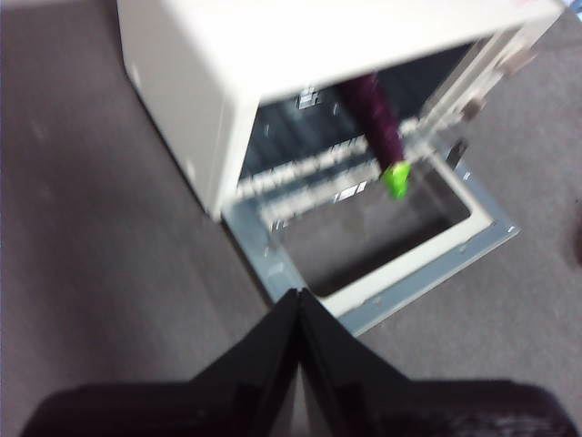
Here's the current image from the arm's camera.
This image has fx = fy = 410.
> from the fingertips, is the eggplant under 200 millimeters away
Nope
